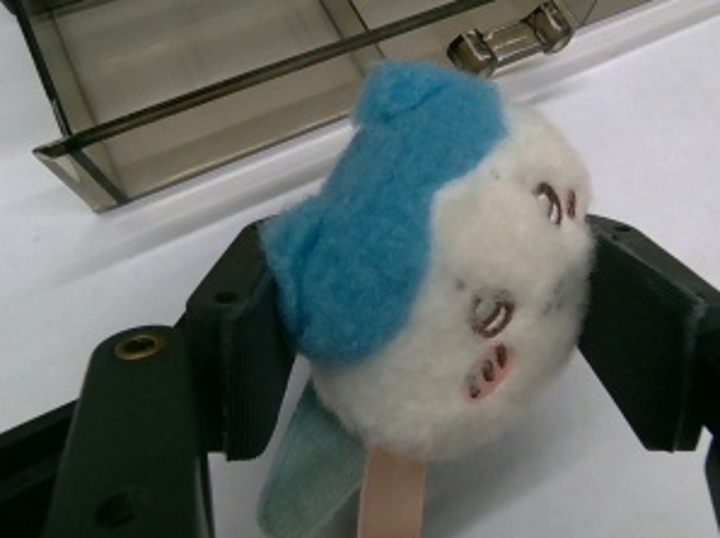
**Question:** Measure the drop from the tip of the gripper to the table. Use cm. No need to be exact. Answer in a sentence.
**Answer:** The drop is 2 cm.

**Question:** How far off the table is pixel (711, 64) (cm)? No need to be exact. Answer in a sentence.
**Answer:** It's 0 cm up.

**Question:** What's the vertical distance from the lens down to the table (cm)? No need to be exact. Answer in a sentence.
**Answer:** The camera is at 12 cm.

